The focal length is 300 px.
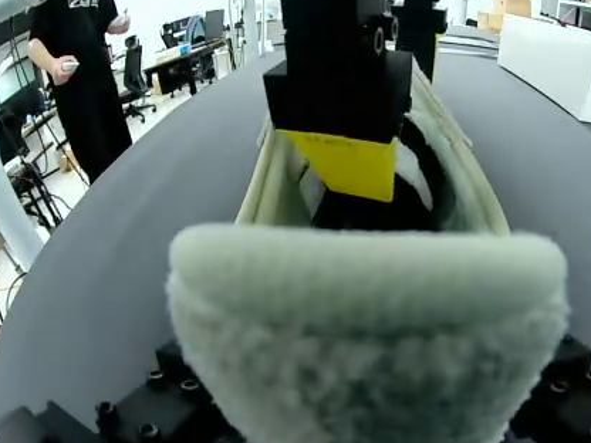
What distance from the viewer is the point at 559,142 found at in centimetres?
23.5

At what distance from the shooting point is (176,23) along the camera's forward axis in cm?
360.7

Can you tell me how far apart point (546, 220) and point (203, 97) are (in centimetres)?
56.5

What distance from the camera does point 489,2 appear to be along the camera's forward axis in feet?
7.797

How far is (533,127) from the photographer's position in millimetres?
271

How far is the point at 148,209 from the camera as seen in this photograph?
0.831 ft

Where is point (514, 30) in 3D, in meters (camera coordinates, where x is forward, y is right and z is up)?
(0.416, 0.443, 0.429)

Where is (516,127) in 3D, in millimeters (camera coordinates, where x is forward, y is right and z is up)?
(274, 259, 117)

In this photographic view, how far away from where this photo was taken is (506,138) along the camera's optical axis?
253 millimetres

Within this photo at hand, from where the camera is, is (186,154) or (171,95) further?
(171,95)

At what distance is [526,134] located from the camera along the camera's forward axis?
10.14 inches

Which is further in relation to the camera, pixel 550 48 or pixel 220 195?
pixel 550 48

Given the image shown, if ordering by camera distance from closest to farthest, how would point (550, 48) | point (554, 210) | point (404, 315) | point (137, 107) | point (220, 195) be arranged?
point (404, 315)
point (554, 210)
point (220, 195)
point (550, 48)
point (137, 107)

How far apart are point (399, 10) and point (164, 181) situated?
0.853 feet

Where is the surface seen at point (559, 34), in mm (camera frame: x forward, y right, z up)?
(272, 406, 321)

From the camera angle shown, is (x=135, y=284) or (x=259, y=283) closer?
(x=259, y=283)

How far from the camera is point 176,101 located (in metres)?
3.753

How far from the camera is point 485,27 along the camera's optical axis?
5.382 ft

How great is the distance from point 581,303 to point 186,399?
19.3cm

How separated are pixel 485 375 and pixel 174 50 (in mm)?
2133

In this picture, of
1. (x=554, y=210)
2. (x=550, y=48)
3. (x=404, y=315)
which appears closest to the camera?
(x=404, y=315)

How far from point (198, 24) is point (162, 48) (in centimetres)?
169.0

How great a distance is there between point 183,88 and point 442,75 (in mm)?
4680
